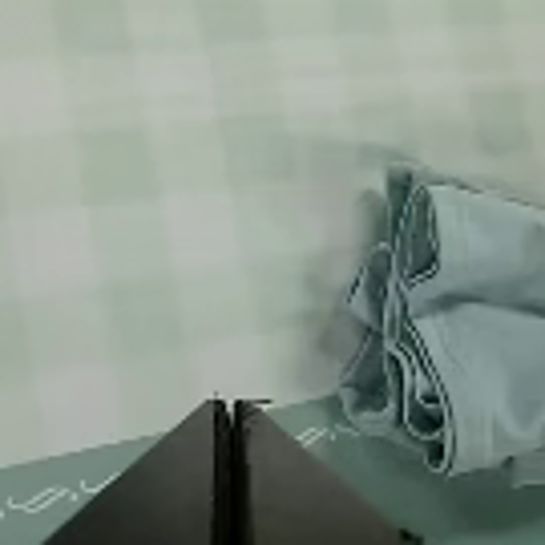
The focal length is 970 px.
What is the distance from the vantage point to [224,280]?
0.503 metres

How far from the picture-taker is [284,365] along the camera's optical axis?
0.507m

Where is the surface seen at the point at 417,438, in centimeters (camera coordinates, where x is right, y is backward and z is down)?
(7.6, -50.8, 8.7)

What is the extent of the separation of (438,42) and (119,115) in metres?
0.199

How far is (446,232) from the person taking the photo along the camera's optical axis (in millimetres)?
501

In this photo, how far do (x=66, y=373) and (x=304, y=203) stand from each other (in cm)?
15.7

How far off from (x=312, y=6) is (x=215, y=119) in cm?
9.1

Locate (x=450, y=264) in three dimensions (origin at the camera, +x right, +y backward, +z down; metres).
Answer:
(0.091, -0.501, -0.004)

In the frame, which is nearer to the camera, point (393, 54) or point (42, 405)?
point (42, 405)

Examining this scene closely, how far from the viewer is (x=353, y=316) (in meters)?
0.527

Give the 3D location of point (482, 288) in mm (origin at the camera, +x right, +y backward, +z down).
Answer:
(109, -510, 8)

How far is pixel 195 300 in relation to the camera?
496 mm

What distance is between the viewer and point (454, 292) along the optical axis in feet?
1.667

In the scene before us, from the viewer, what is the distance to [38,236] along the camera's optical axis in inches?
18.57

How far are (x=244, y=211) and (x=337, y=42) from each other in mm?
116

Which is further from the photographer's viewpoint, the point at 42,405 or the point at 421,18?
the point at 421,18

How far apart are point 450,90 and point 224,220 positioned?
0.164 metres

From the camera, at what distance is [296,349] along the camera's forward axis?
0.511 m

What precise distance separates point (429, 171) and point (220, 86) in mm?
129

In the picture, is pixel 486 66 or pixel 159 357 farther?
pixel 486 66

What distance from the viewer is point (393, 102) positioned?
556mm
